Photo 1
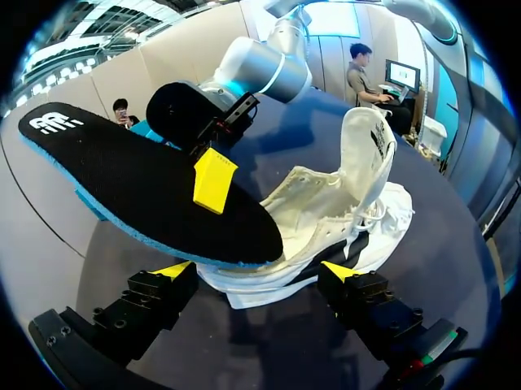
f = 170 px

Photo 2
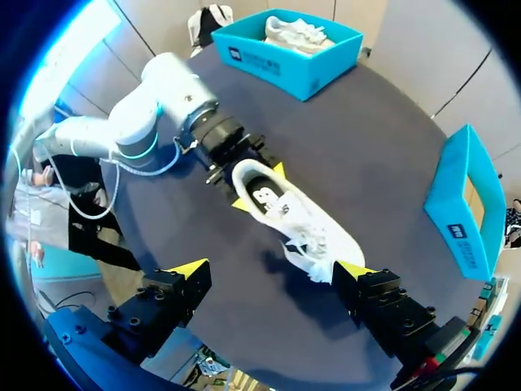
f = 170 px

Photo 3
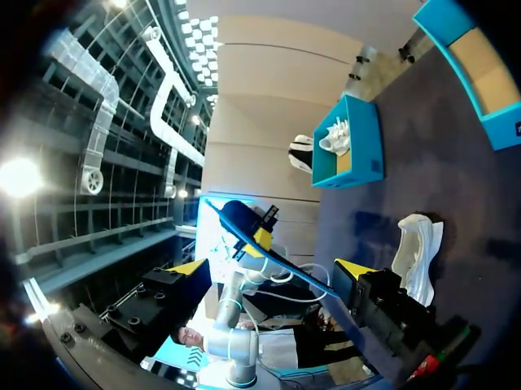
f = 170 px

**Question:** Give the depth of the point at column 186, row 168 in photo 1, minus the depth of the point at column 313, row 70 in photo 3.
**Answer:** -1.643 metres.

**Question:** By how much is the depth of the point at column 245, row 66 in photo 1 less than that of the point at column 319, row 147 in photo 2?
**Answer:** 0.147 metres.

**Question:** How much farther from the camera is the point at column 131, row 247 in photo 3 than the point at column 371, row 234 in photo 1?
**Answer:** 3.417 metres.

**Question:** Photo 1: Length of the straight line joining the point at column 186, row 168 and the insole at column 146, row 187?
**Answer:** About 0.041 metres.

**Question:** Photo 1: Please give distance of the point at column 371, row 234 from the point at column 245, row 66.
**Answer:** About 0.294 metres.

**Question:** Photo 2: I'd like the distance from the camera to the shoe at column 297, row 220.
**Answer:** About 0.245 metres.

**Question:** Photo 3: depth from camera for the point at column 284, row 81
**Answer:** About 1.939 metres.

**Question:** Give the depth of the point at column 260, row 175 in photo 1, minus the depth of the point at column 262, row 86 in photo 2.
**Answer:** -0.068 metres.

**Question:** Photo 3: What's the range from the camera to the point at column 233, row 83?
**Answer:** About 1.937 metres.

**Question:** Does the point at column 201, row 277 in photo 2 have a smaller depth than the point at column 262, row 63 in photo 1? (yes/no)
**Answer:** Yes.

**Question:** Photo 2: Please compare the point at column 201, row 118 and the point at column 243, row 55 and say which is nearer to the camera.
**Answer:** The point at column 201, row 118.

